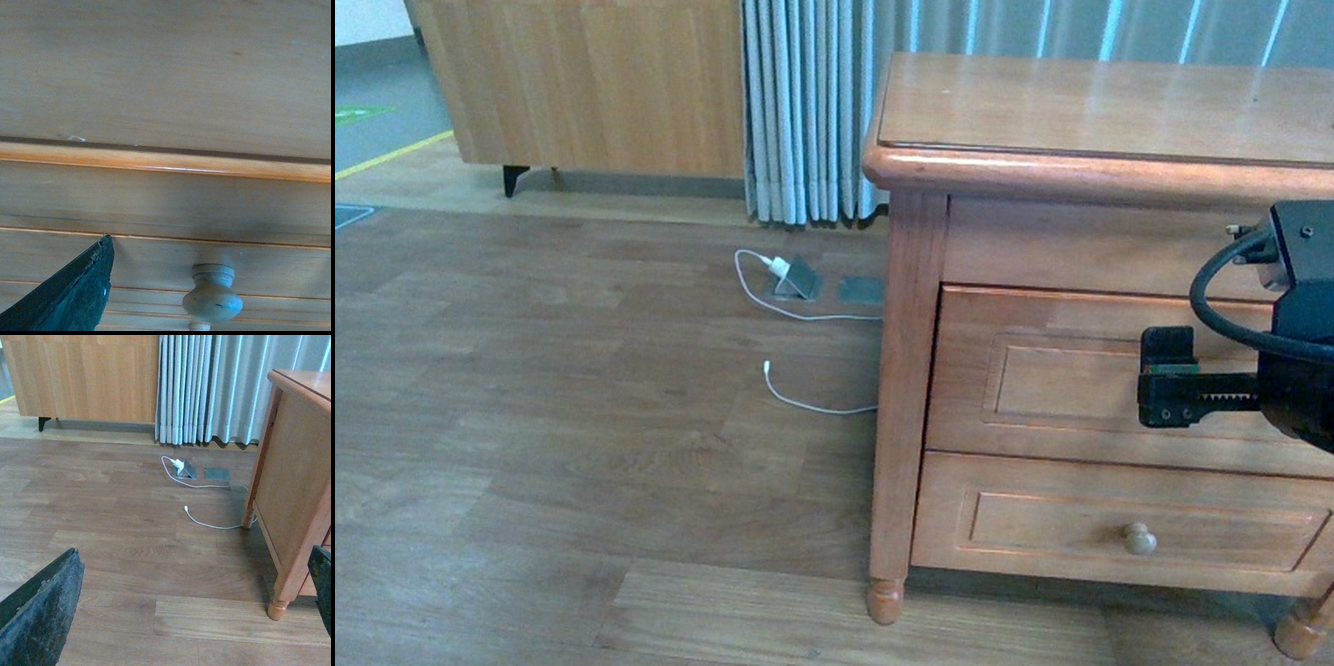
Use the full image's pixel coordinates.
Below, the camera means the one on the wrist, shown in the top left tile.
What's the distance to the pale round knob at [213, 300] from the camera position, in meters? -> 0.111 meters.
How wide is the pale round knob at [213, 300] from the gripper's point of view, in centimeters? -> 1.9 centimeters.
